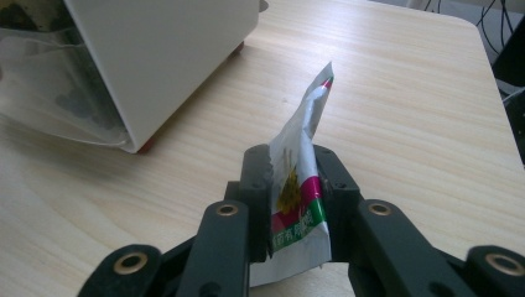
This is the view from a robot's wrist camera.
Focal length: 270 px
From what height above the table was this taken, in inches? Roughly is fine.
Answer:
5
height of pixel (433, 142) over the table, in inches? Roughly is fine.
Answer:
0
